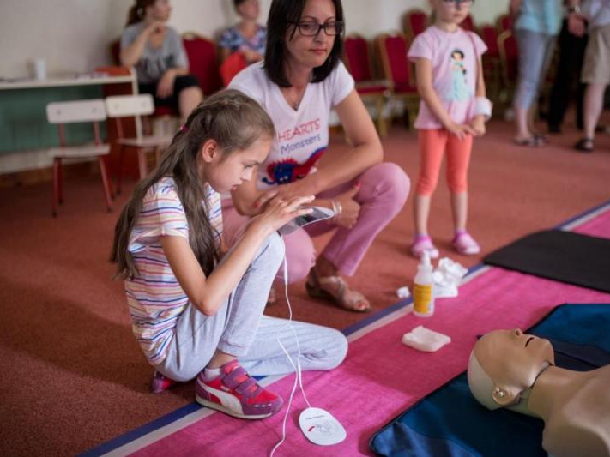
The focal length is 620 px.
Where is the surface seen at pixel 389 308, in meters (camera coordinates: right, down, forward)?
(0.28, 0.27, 2.08)

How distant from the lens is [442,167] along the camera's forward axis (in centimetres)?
417

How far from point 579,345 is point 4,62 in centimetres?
366

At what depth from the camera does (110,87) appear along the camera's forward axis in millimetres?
4139

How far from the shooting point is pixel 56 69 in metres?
4.12

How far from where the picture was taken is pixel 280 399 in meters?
1.49

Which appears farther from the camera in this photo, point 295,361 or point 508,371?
point 295,361

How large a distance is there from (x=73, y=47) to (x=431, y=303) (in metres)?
3.26

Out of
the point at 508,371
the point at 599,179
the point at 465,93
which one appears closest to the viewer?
the point at 508,371

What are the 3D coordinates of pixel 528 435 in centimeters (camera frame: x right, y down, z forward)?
(49, 45, 136)

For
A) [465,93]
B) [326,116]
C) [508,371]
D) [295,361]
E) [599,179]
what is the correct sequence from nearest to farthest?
[508,371] → [295,361] → [326,116] → [465,93] → [599,179]

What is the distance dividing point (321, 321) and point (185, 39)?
3258mm

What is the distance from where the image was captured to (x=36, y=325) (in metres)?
2.03

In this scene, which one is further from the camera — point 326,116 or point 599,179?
point 599,179

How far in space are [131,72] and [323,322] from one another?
2.55 m

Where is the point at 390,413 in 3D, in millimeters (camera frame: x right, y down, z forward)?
(204, 441, 1486)

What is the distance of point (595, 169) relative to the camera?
4097 mm

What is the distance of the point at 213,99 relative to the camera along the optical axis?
4.74 feet

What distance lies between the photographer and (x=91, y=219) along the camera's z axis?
3.23m

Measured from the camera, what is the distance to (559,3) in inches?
190

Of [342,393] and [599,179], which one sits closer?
[342,393]

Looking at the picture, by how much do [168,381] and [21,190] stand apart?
279 centimetres

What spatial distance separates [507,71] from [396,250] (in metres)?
4.33
